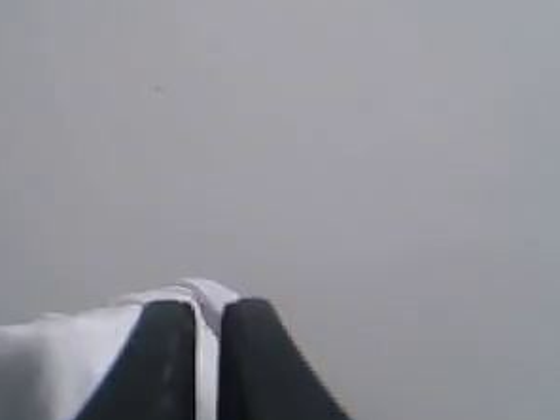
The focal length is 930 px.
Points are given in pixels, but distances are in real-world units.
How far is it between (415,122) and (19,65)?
0.265 meters

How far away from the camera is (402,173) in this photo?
62.7 cm

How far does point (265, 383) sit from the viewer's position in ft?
0.314

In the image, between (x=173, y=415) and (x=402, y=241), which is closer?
(x=173, y=415)

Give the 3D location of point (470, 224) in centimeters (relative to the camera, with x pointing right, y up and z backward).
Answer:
(12.4, -0.8, -63.3)

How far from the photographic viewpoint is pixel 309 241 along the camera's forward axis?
62.2cm

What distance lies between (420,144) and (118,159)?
0.659ft

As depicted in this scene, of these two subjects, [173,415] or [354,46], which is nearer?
[173,415]

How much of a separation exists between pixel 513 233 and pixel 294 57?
184 millimetres

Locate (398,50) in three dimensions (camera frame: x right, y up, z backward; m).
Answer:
(0.079, 0.107, -0.624)

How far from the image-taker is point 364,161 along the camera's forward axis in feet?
2.049

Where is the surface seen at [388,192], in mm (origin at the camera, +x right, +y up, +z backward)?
(72, 12, -627)

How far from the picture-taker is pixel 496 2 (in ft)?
2.066

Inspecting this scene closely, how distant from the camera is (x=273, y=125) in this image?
617 mm

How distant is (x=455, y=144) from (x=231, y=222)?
157 mm

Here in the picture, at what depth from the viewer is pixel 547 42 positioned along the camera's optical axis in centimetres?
63.4

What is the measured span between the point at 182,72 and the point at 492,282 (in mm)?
245

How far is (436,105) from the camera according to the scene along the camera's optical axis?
62.8 cm

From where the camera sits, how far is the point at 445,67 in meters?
0.628

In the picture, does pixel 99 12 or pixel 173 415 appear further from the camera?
pixel 99 12
